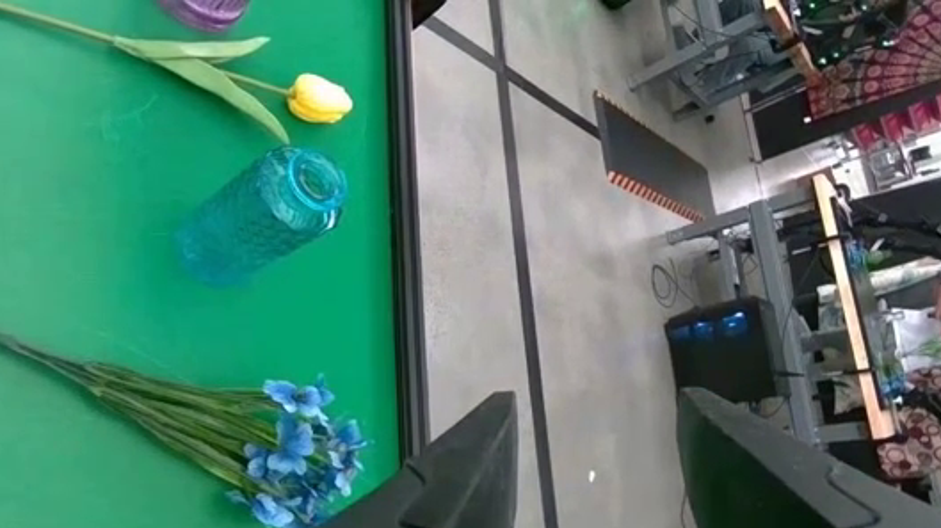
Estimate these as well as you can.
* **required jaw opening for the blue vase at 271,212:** 5.0 centimetres
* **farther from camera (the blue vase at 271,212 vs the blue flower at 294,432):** the blue flower
